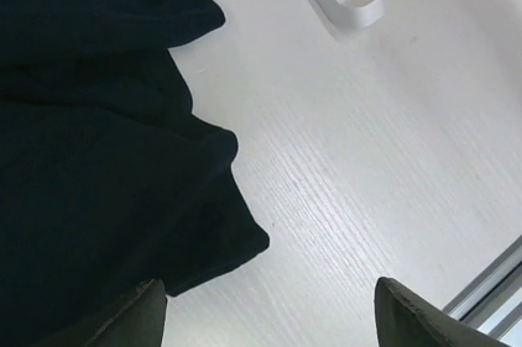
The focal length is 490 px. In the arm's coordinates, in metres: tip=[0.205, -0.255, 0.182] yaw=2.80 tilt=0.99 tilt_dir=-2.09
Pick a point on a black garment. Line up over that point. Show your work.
Black garment: pixel (45, 173)
Spot straight below the gripper: (205, 283)
Error right in the image ≈ -0.090 m
Error up in the image ≈ 0.059 m
Image right, in the arm's axes = (cos(yaw), sin(yaw)) = (cos(2.80), sin(2.80)) = (-0.942, 0.335)
Image up, in the arm's axes = (-sin(yaw), cos(yaw)) = (-0.335, -0.942)
Move = error right · image right + error up · image up = -0.090 · (-0.942, 0.335) + 0.059 · (-0.335, -0.942) = (0.065, -0.086) m
Target = tip + move = (0.205, -0.255) + (0.065, -0.086) = (0.270, -0.341) m
Length of the move = √(0.065² + (-0.086)²) = 0.108 m
Lined up before the move (within 0.02 m)? 0.108 ≥ 0.02, so no
